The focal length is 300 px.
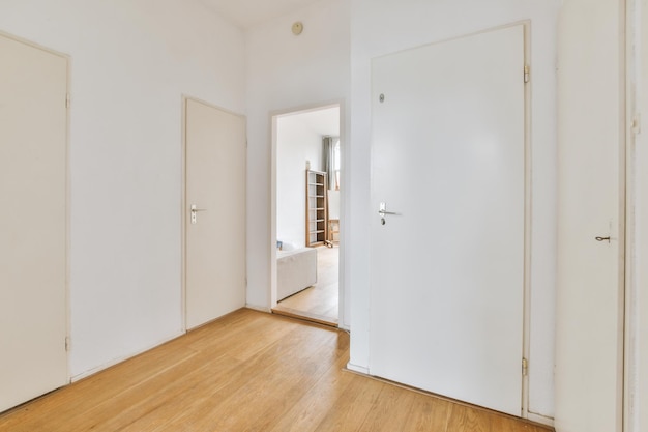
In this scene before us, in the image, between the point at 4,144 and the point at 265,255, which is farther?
the point at 265,255

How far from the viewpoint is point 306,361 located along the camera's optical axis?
88.1 inches

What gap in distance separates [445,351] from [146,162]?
2.54 m

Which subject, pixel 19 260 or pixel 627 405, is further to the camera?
pixel 19 260

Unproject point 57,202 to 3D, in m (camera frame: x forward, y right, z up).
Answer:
(1.88, -1.66, 0.08)

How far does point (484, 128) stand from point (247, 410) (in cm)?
205

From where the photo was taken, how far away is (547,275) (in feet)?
5.13

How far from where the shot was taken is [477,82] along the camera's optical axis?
168cm

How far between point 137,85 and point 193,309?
1934mm

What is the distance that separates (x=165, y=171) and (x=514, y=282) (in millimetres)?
2642

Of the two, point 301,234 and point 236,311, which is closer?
point 236,311

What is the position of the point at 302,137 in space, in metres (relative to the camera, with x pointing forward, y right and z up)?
(7.27, -0.51, 1.89)

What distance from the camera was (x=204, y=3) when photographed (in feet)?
9.31

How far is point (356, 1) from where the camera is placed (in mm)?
2059

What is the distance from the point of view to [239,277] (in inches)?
130

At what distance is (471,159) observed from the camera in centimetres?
171

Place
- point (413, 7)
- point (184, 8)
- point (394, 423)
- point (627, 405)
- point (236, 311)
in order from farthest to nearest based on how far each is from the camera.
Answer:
point (236, 311)
point (184, 8)
point (413, 7)
point (394, 423)
point (627, 405)

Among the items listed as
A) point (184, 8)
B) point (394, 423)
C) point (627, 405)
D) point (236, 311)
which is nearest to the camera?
point (627, 405)

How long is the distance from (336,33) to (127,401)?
3.21 metres

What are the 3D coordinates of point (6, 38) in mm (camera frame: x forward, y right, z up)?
(1669, -1754, 979)

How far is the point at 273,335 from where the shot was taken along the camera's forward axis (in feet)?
8.79

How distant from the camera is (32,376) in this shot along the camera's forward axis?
1773mm

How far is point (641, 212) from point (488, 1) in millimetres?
1443
